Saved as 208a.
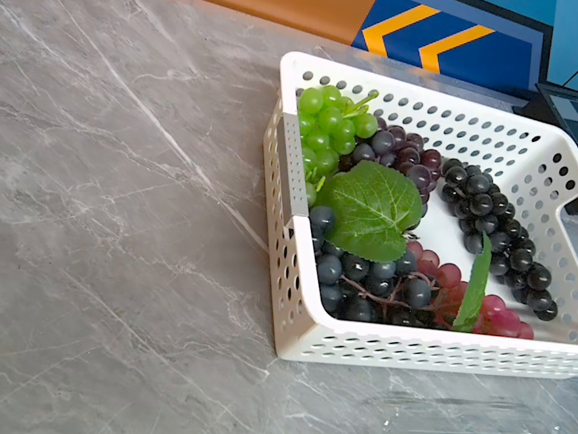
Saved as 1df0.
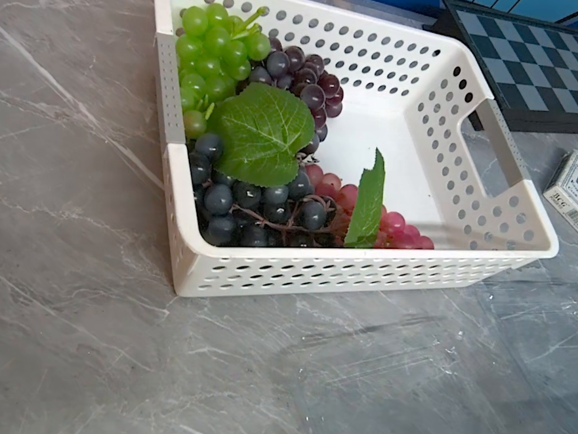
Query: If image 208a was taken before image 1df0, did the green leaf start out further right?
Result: yes
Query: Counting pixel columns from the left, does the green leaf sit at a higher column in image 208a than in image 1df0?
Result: yes
